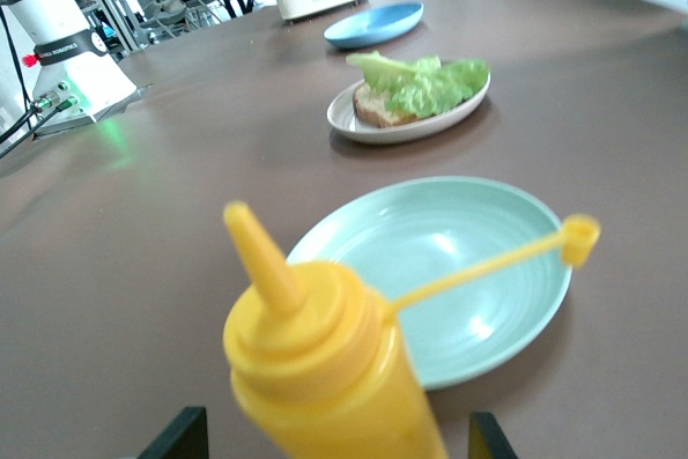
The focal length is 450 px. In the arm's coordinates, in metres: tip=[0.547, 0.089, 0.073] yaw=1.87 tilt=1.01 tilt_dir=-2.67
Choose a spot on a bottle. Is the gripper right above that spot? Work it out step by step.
Bottle: at (324, 377)
Going straight down, the gripper lands at: (342, 420)
Gap right in the image ≈ 0.018 m, after correcting for the viewing angle (in raw pixels, the point is left of the landing spot)
Gap up in the image ≈ -0.029 m, after correcting for the viewing angle (in raw pixels, the point is above the landing spot)
Image right, in the arm's axes = (cos(yaw), sin(yaw)) = (cos(1.87), sin(1.87)) = (-0.295, 0.956)
Image up, in the arm's axes = (-sin(yaw), cos(yaw)) = (-0.956, -0.295)
Move = gap right × image right + gap up × image up = 0.018 × (-0.295, 0.956) + (-0.029) × (-0.956, -0.295) = (0.022, 0.026) m
Goal = tip + move = (0.547, 0.089) + (0.022, 0.026) = (0.569, 0.115) m
Distance to move = √(0.022² + 0.026²) = 0.034 m
Lined up (within 0.02 m)? 0.034 ≥ 0.02, so no
